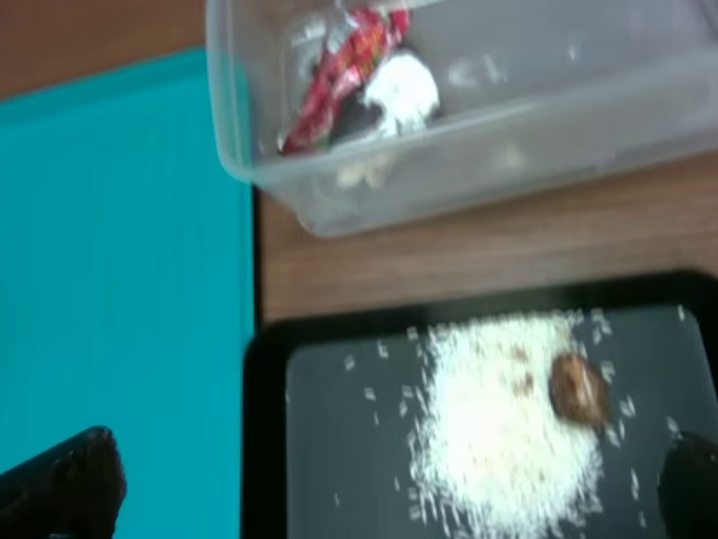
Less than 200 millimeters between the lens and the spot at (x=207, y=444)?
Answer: No
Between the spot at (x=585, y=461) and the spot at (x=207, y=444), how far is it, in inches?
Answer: 9.0 inches
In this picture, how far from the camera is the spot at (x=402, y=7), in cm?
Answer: 42.5 centimeters
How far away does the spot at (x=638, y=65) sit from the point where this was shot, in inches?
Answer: 14.2 inches
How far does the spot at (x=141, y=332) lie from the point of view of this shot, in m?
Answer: 0.407 meters
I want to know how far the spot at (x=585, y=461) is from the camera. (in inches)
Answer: 11.9 inches
